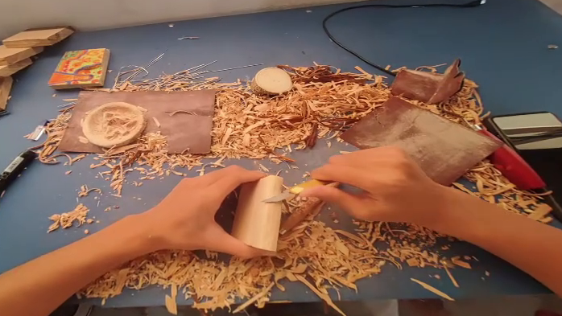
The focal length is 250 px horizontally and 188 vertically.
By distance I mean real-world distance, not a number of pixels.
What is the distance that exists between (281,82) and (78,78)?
33.5 centimetres

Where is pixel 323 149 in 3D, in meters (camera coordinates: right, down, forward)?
(0.052, -0.015, 0.357)

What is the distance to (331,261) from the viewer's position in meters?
0.300

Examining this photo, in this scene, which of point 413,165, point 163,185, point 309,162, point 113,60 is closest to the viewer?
point 413,165

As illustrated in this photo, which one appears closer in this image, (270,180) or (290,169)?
(270,180)

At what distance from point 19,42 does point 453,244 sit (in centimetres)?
73.7

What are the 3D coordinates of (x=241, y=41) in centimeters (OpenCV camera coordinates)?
(-6.8, -28.0, 43.0)

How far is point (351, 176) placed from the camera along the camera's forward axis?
0.805ft

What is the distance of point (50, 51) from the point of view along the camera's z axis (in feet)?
1.247

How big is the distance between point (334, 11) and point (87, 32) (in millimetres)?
503

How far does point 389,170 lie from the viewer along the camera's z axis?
24.1cm

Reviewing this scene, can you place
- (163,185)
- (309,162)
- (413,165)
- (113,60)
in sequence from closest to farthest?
(413,165), (163,185), (309,162), (113,60)

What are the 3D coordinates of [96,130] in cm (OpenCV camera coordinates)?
(-26.2, -5.0, 31.1)

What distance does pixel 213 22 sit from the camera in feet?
1.484

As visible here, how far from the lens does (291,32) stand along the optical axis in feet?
1.478

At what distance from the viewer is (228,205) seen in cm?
30.9

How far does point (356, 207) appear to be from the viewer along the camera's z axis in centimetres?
25.6

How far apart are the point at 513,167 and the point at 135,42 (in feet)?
1.978

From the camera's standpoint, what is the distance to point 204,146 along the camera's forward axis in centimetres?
32.9

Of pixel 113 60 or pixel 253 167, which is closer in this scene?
pixel 253 167

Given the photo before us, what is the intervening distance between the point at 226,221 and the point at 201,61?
342mm

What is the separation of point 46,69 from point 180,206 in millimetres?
444

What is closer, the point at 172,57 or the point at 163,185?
the point at 163,185
